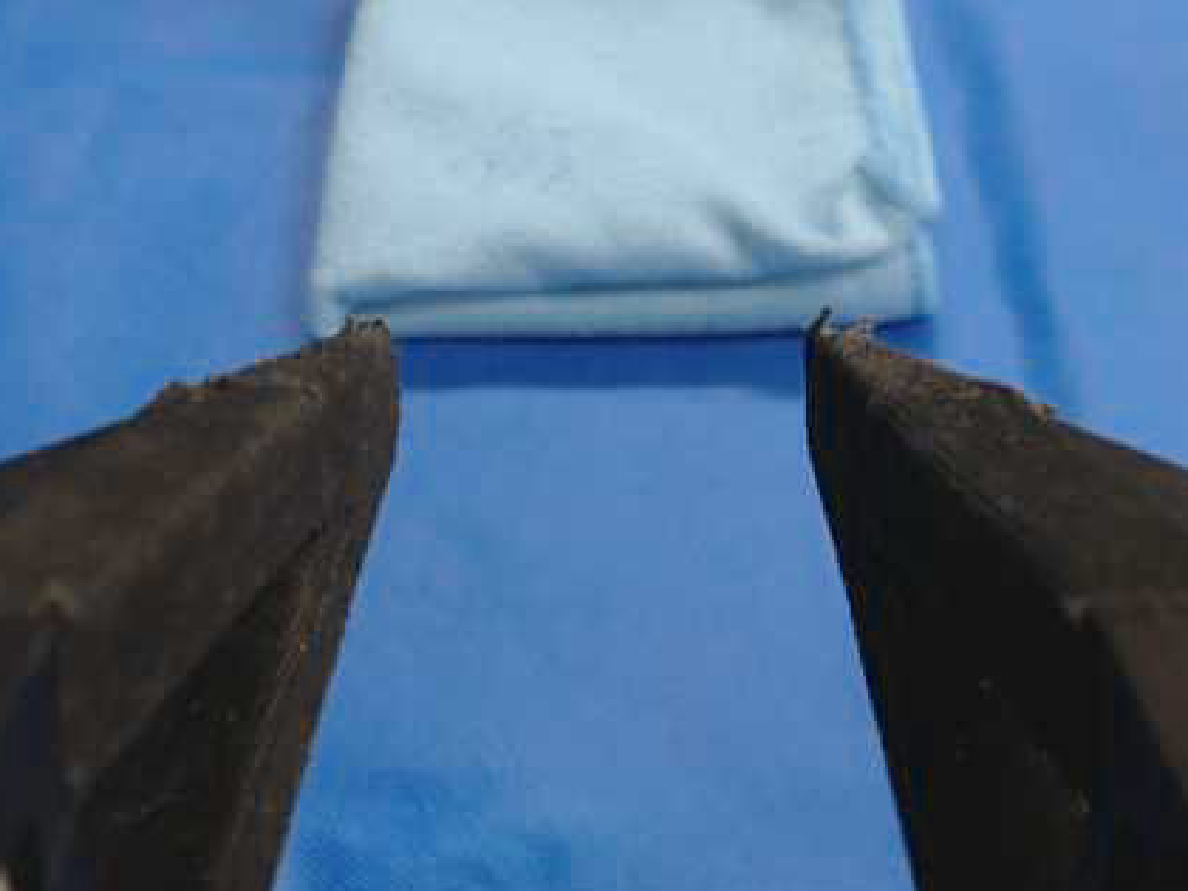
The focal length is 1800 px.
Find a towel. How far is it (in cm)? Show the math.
Location: (589, 142)
Opposite edges: (335, 123), (923, 123)
Size in pixels = 923 - 335 = 588 px
True size ≈ 14.5 cm
Depth = focal length × true size / size in pixels = 1800 × 14.5 / 588 = 44.4 cm
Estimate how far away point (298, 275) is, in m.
0.431
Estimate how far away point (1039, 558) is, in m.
0.100
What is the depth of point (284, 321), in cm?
42.0
